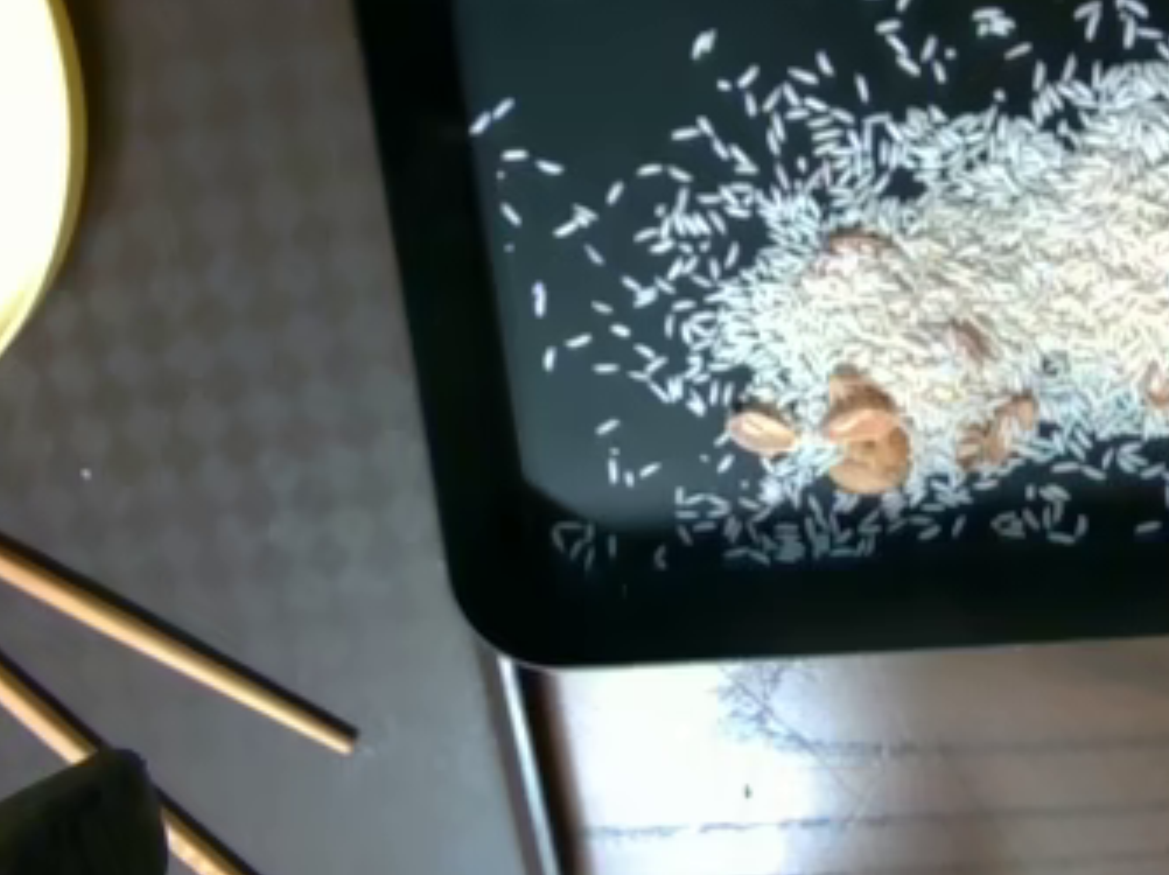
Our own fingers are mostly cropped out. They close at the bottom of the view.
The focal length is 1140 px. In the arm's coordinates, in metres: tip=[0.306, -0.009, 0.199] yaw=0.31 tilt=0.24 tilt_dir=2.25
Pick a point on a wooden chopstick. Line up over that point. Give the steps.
Wooden chopstick: pixel (5, 684)
Where the gripper would land: (779, 409)
Offset right in the picture: about -0.232 m
Offset up in the picture: about -0.092 m
Picture right, in the arm's axes = (cos(yaw), sin(yaw)) = (cos(0.31), sin(0.31)) = (0.952, 0.305)
Picture up, in the arm's axes = (-sin(yaw), cos(yaw)) = (-0.305, 0.952)
Move = offset right * picture right + offset up * picture up = -0.232 * (0.952, 0.305) + (-0.092) * (-0.305, 0.952) = (-0.193, -0.158) m
Target = tip + move = (0.306, -0.009) + (-0.193, -0.158) = (0.113, -0.167) m
Distance to move = sqrt((-0.193)^2 + (-0.158)^2) = 0.249 m
Lined up already (within 0.02 m)? 0.249 >= 0.02, so no
